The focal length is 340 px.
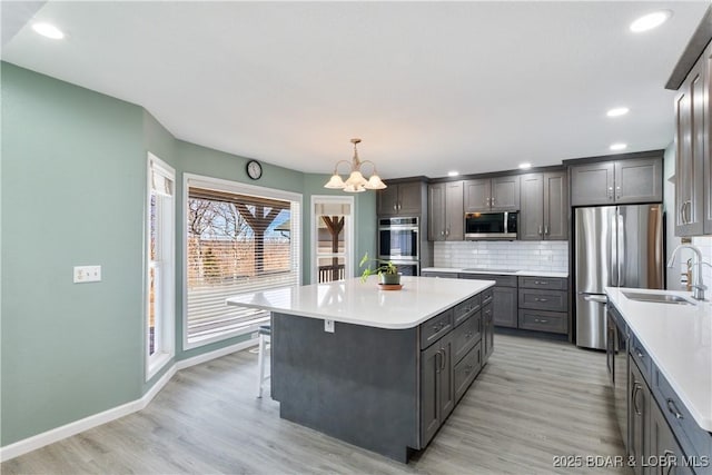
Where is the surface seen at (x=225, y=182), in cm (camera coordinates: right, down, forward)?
(-155, -65, 407)

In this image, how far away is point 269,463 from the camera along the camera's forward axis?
6.80ft

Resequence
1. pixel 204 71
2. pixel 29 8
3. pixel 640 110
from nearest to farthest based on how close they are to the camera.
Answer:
pixel 29 8 → pixel 204 71 → pixel 640 110

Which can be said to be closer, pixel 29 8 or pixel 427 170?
pixel 29 8

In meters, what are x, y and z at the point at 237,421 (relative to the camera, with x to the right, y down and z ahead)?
(-0.88, 1.37, 2.55)

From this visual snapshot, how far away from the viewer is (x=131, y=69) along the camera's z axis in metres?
2.15

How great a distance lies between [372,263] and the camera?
5758mm

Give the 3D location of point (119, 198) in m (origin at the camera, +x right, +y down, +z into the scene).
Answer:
(-1.81, -0.30, 2.62)

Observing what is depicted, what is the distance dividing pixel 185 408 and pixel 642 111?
14.5ft

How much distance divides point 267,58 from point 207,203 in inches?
94.7

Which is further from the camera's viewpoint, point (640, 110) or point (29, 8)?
point (640, 110)

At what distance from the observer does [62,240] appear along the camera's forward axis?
232 centimetres

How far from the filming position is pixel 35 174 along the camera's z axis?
2209mm

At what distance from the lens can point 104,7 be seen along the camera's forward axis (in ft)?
5.16

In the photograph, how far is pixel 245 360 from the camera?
3863mm

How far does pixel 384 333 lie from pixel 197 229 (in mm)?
2709

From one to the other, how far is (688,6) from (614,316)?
78.0 inches

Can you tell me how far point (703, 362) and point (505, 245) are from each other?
428 centimetres

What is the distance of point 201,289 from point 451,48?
11.3 feet

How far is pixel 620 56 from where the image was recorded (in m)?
1.96

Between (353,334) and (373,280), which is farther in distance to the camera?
(373,280)

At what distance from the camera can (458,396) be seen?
2715mm

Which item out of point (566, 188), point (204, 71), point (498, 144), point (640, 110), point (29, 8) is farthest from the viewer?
point (566, 188)
